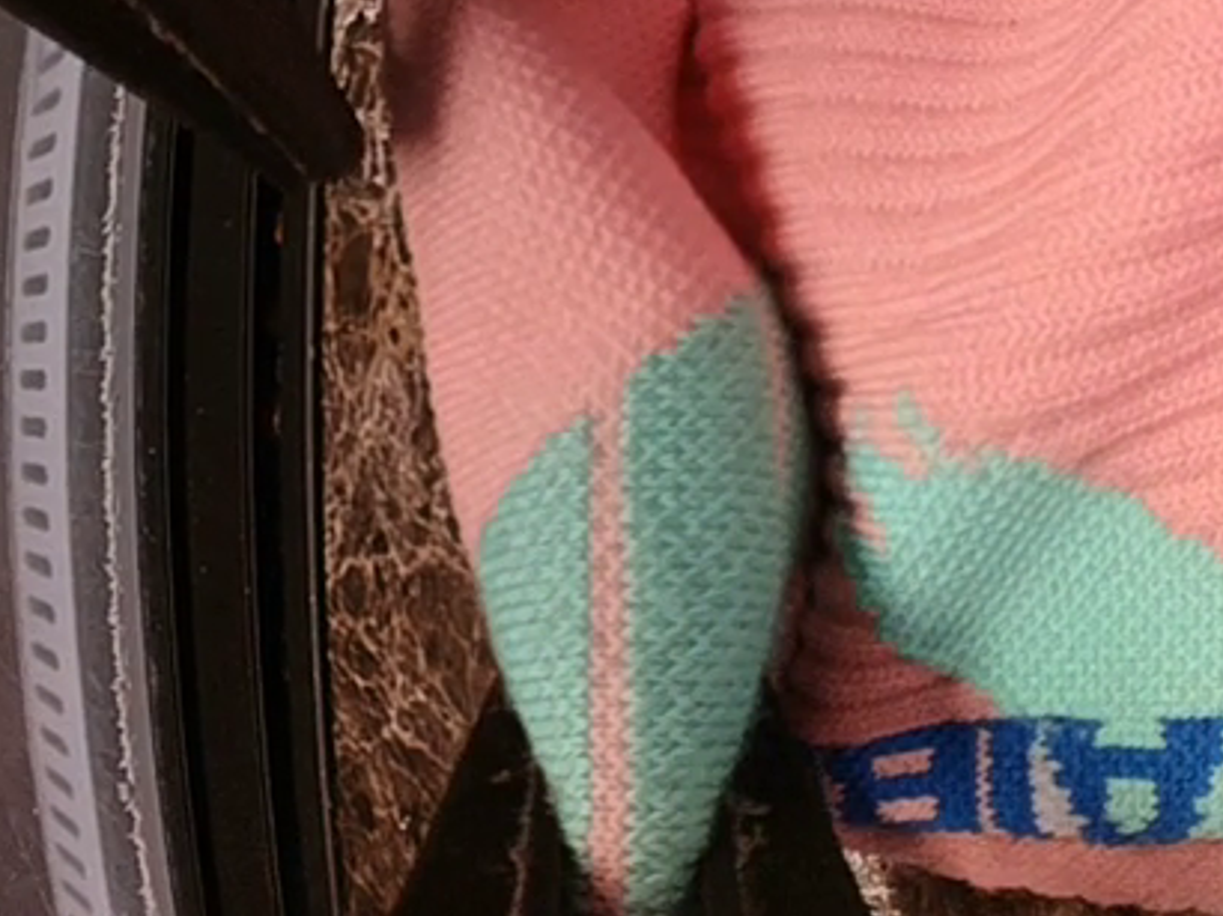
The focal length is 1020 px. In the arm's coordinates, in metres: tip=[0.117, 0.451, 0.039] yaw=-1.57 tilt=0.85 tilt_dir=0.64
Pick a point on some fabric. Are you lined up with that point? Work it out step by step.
Fabric: at (1161, 189)
Going straight down, the gripper lands at: (777, 628)
Error right in the picture ≈ 0.041 m
Error up in the picture ≈ 0.039 m
Picture right, in the arm's axes = (cos(yaw), sin(yaw)) = (cos(-1.57), sin(-1.57)) = (0.001, -1.000)
Picture up, in the arm's axes = (-sin(yaw), cos(yaw)) = (1.000, 0.001)
Move = error right × picture right + error up × picture up = 0.041 × (0.001, -1.000) + 0.039 × (1.000, 0.001) = (0.039, -0.041) m
New position = tip + move = (0.117, 0.451) + (0.039, -0.041) = (0.156, 0.410) m
Distance to move = √(0.039² + (-0.041)²) = 0.057 m
Lined up (within 0.02 m)? 0.057 ≥ 0.02, so no
